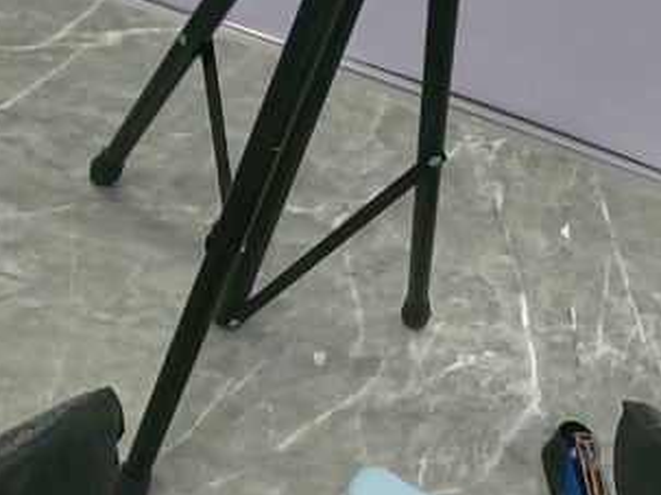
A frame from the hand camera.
how far behind the surface at (31,369), depth-wise, is the surface at (601,5)? A rough figure will do.
Answer: 21 centimetres
How far does the surface at (269,192) lie from the point of view of this shot? A rough figure will do.
Answer: 42 centimetres
Need to know the nearer one: the surface at (289,177) or the surface at (659,478).
Answer: the surface at (659,478)
Can you tell if the surface at (184,341) is closer to the camera than the surface at (548,73)? Yes or no?
Answer: yes
